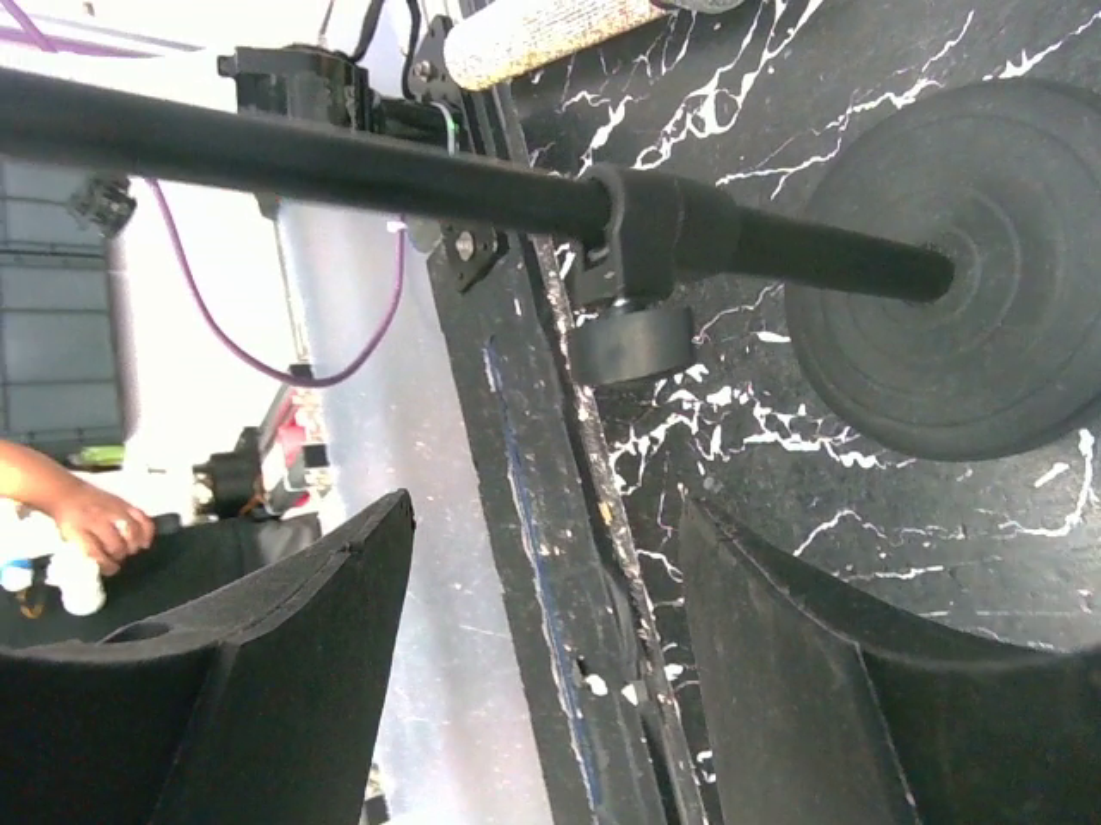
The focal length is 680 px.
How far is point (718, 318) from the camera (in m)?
0.301
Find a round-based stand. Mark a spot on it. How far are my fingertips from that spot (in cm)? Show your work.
Where the fingertips would meet: at (544, 509), depth: about 14.9 cm
Round-based stand: at (981, 172), depth: about 20.6 cm
Forward = object depth - fingertip depth = 20.6 - 14.9 = 5.7 cm
Right of the fingertips: about 13.4 cm
Down from the fingertips: about -9.6 cm
Distance = sqrt(forward^2 + right^2 + down^2) = sqrt(5.7^2 + 13.4^2 + (-9.6)^2) = 17.4 cm
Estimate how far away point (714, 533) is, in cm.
11.6
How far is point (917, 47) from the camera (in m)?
0.220
